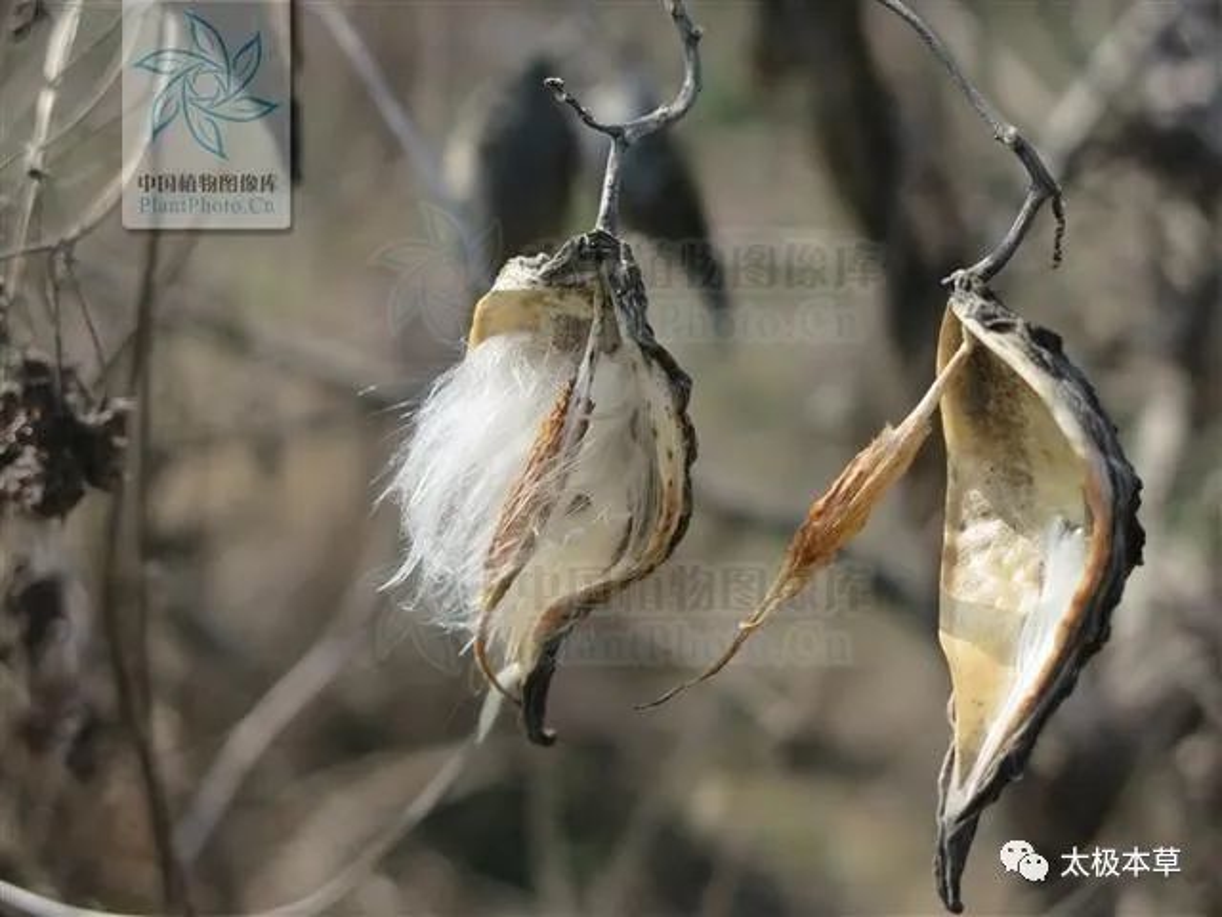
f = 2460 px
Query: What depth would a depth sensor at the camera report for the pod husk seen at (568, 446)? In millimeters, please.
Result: 346
